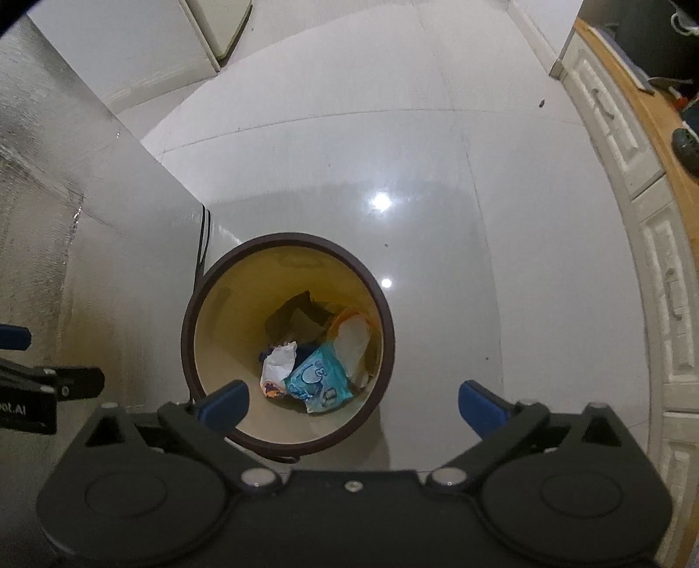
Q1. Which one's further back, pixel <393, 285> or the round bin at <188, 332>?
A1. pixel <393, 285>

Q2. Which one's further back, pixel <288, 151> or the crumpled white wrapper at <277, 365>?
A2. pixel <288, 151>

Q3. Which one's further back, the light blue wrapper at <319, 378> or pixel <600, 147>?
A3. pixel <600, 147>

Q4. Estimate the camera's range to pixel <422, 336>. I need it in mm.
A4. 593mm

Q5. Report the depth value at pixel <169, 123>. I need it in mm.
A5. 771mm

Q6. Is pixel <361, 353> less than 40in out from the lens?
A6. yes

